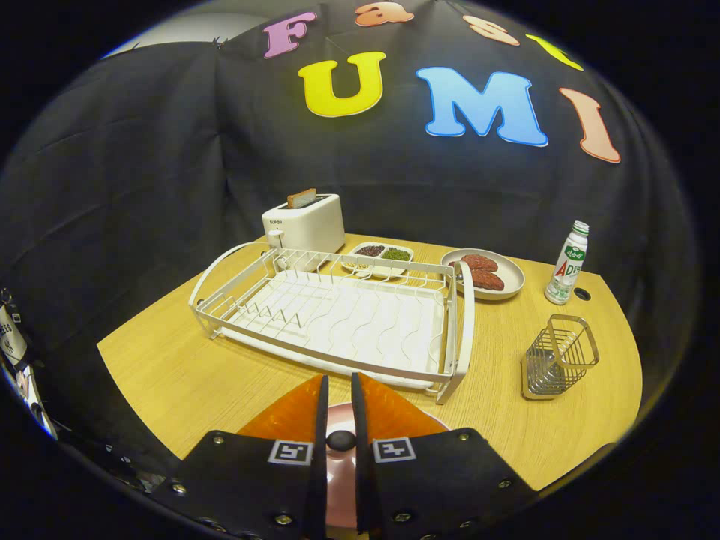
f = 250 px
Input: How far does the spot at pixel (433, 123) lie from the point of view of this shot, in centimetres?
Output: Its depth is about 54.6cm.
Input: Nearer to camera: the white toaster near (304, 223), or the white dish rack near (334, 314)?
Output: Should be the white dish rack.
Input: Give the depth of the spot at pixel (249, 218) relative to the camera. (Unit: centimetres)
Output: 92.2cm or so.
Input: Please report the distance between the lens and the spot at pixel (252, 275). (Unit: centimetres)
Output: The camera is 55.2cm from the spot at pixel (252, 275).
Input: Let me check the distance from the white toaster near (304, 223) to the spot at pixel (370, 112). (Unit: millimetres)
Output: 460mm or so.
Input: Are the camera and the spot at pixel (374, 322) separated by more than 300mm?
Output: yes
